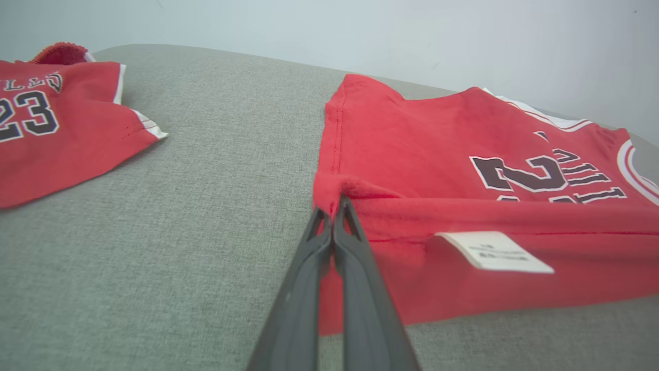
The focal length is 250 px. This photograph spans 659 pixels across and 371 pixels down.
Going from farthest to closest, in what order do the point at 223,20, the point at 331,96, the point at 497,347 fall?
the point at 223,20 > the point at 331,96 > the point at 497,347

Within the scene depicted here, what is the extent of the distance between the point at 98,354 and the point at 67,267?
0.051m

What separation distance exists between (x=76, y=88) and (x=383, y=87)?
0.279m

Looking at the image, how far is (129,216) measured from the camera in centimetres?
14.6

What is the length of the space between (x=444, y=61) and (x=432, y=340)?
59.0 cm

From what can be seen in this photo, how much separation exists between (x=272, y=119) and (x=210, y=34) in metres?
0.421

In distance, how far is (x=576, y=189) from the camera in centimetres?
21.1

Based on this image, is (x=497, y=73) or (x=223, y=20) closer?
(x=223, y=20)

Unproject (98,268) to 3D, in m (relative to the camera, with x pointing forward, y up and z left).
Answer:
(0.127, -0.039, 0.123)

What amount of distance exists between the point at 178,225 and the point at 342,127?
15.9 cm

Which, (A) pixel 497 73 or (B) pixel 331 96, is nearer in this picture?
(B) pixel 331 96

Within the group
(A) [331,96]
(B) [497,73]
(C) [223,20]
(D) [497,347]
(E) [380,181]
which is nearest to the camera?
(D) [497,347]

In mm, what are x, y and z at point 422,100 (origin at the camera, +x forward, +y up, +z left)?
(300, 116, -114)

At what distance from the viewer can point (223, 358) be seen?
115 millimetres

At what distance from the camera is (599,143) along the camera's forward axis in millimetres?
285

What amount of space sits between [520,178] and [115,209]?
316 mm

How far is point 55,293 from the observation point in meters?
0.117

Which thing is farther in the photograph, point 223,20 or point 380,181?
point 223,20

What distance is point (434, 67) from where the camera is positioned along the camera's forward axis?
549mm

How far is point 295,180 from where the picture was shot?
0.599 ft

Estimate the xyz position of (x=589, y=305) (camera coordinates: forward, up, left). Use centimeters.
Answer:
(15.8, -7.5, -17.8)

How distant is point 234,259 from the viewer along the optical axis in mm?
141

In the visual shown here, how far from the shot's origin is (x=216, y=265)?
13.7 centimetres
